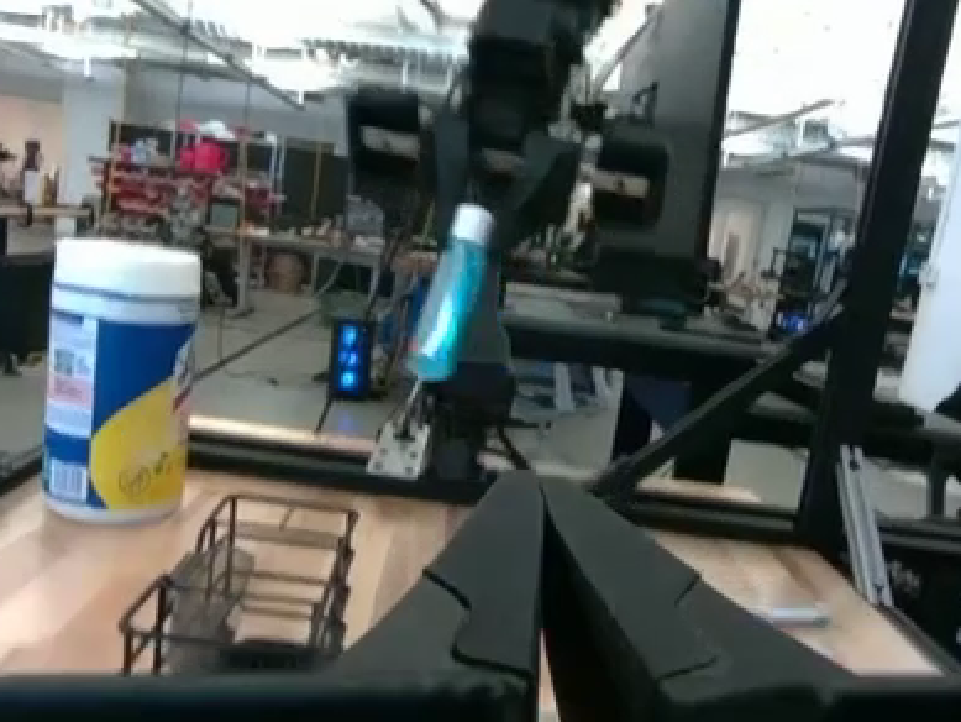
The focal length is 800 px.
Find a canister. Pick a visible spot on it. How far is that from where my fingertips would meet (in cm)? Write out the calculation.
Where the fingertips would meet: pixel (538, 508), depth: about 11.0 cm
Canister: pixel (122, 379), depth: about 38.1 cm
Ahead = object depth - fingertip depth = 38.1 - 11.0 = 27.1 cm
Right of the fingertips: about -17.3 cm
Down from the fingertips: about -1.4 cm
Distance = sqrt(ahead^2 + right^2 + down^2) = sqrt(27.1^2 + (-17.3)^2 + (-1.4)^2) = 32.2 cm
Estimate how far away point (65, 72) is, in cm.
396.9
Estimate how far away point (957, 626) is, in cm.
58.9
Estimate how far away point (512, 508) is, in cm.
9.3
